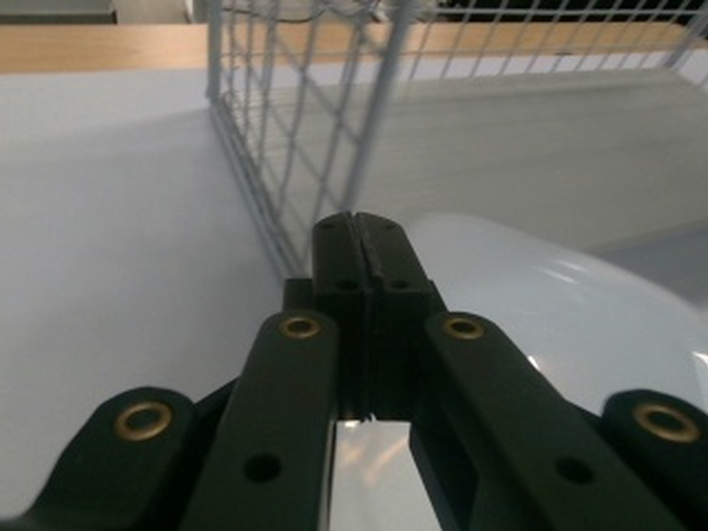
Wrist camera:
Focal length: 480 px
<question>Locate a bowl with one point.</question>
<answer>(560, 321)</answer>
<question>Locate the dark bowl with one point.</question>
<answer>not visible</answer>
